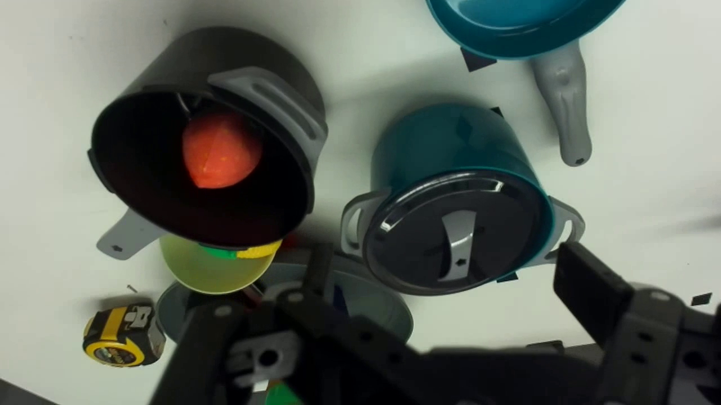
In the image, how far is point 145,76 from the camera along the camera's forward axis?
0.194 meters

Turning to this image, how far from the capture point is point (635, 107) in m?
0.284

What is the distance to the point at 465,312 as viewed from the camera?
1.534 feet

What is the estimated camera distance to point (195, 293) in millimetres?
402

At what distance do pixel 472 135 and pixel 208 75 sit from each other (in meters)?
0.145

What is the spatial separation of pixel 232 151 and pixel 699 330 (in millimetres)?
226

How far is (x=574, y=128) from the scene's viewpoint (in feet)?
0.865

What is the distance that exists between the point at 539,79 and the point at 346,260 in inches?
8.09

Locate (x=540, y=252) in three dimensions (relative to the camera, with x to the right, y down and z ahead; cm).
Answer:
(11.4, 3.2, 26.3)

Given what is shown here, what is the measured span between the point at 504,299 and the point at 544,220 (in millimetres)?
232

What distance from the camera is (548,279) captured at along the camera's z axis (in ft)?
1.390

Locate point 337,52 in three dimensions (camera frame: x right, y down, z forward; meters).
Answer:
(-0.015, -0.094, 0.257)

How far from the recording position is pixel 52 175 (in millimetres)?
329

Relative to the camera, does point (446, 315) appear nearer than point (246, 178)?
No

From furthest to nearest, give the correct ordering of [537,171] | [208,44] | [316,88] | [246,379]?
[537,171]
[316,88]
[208,44]
[246,379]

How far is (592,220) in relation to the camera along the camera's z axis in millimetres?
363

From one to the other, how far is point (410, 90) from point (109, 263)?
33.9cm

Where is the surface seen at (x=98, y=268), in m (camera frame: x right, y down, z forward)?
(-0.264, 0.065, 0.414)

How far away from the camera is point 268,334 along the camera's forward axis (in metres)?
0.112

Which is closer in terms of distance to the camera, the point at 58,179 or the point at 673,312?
the point at 673,312

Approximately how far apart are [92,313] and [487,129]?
0.476 metres

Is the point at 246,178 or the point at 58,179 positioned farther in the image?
the point at 58,179

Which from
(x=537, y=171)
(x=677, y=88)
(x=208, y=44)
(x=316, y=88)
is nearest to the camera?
(x=208, y=44)
